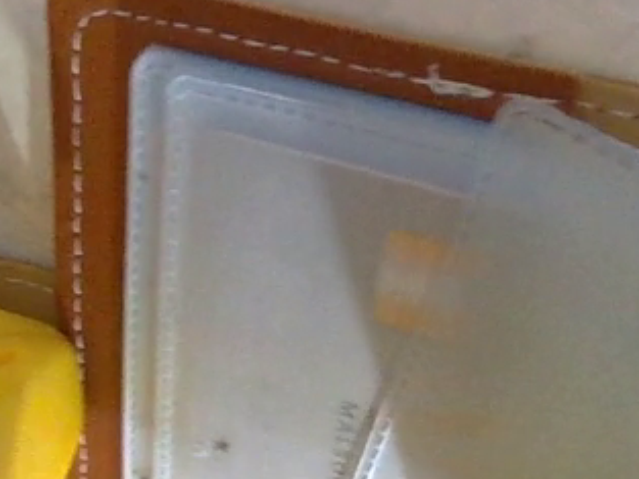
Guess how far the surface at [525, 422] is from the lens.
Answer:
Approximately 8.4 cm.
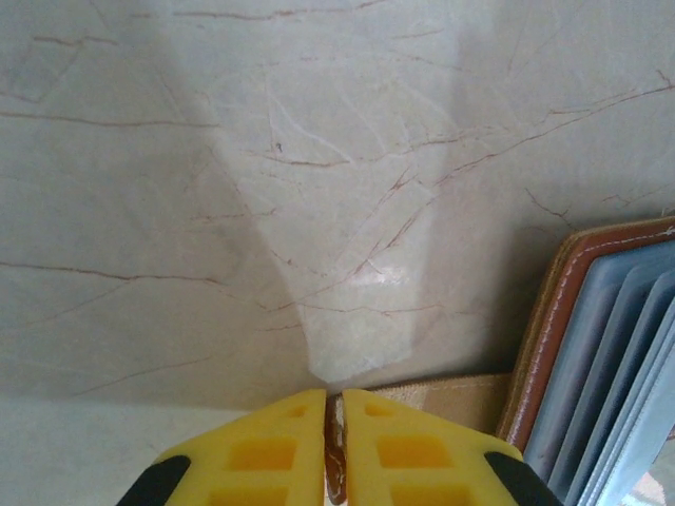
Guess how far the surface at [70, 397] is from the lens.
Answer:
Approximately 7.3 cm.
